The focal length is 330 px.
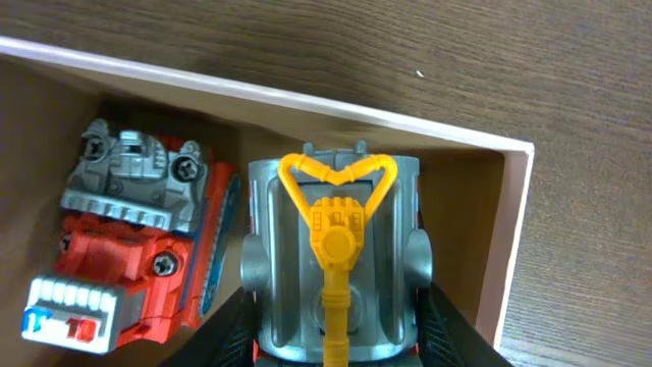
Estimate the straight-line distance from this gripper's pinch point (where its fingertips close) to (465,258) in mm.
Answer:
68

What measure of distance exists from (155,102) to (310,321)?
0.442 feet

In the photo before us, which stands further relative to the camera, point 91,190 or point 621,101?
point 621,101

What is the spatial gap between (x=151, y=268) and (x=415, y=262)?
115 millimetres

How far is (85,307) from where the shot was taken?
0.119 metres

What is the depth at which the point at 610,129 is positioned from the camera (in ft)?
0.699

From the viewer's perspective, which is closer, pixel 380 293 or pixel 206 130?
pixel 380 293

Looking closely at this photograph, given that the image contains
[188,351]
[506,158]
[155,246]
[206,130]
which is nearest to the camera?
[188,351]

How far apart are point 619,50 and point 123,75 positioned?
11.21 inches

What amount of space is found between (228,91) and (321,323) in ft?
0.248

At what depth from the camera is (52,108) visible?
14.1 cm

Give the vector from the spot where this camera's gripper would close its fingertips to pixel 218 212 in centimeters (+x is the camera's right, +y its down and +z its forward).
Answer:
(-5.3, -1.9, 7.4)

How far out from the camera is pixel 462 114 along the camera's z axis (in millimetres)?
210

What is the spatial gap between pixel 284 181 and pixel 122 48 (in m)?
0.191

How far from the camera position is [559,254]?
211 mm

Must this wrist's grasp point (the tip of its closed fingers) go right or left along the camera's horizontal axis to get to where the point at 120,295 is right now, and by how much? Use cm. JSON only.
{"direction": "left", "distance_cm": 7.6}

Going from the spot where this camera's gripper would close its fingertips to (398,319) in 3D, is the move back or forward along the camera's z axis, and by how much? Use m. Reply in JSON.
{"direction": "back", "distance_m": 0.021}

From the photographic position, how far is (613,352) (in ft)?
0.693

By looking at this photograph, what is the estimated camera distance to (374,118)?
11.0 centimetres

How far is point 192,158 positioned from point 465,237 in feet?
0.396

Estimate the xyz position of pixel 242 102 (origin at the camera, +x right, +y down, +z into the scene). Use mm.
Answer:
(-28, -28, 117)

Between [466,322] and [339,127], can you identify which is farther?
[339,127]

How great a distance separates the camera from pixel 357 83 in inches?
8.16

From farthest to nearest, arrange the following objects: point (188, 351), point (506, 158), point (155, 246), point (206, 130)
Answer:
point (206, 130) → point (155, 246) → point (506, 158) → point (188, 351)

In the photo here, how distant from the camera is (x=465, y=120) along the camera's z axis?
0.210 metres

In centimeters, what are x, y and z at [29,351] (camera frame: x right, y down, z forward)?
(-13.9, 8.0, 15.5)

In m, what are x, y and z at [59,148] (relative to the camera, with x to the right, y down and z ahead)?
(-0.120, -0.015, 0.149)
